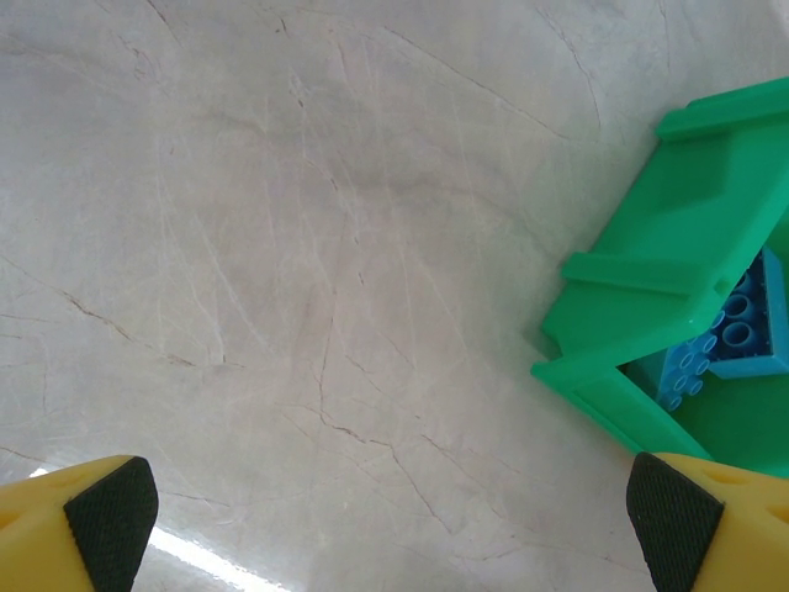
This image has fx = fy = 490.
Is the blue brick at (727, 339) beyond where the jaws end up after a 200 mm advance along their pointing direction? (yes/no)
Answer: No
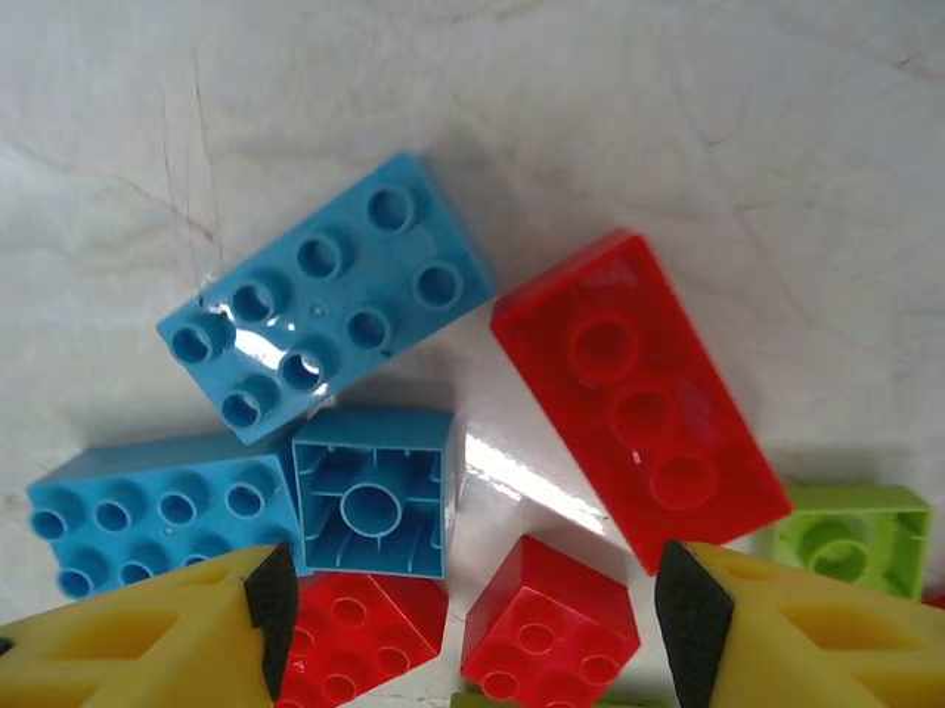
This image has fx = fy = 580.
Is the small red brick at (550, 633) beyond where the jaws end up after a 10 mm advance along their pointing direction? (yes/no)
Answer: Yes
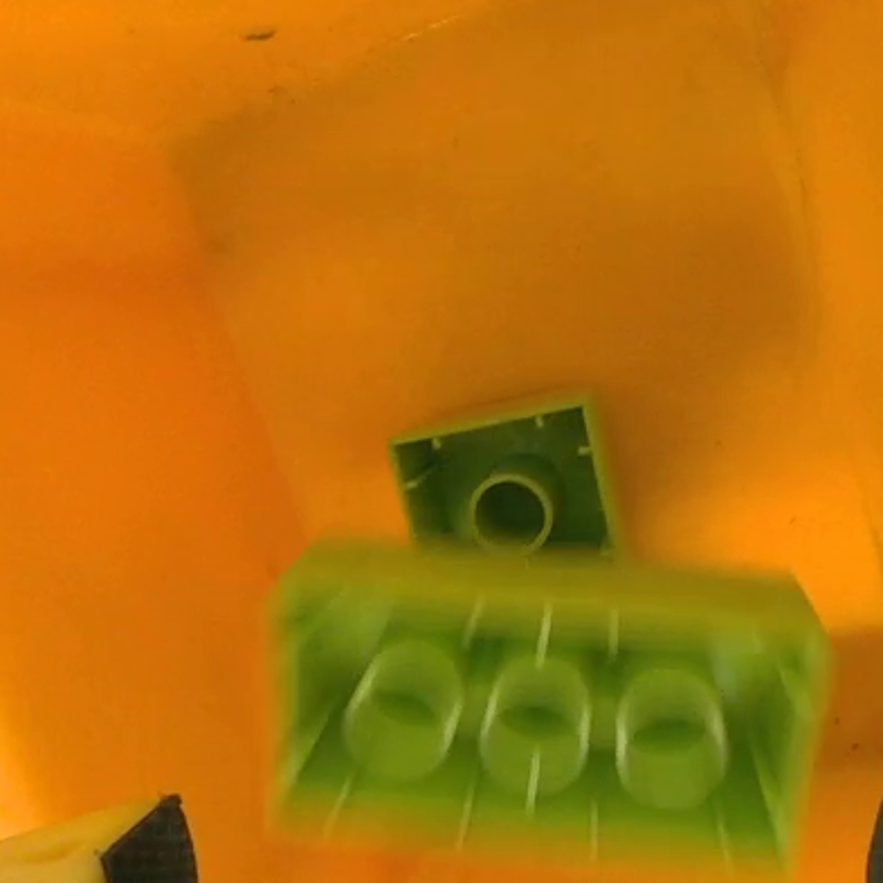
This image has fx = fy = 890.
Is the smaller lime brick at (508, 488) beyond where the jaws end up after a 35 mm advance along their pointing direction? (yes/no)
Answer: Yes
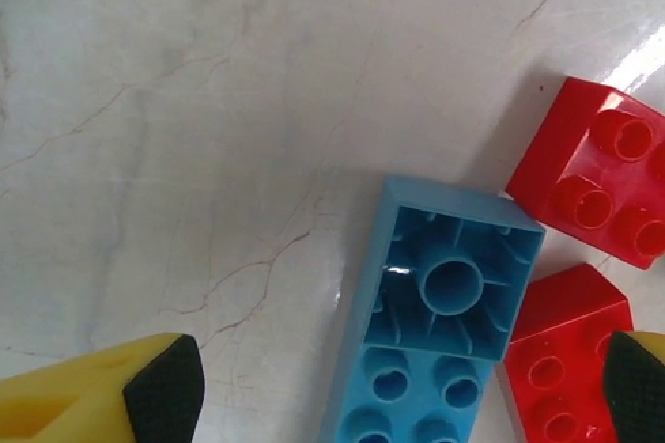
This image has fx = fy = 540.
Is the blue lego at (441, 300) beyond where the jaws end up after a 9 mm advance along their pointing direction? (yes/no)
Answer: Yes
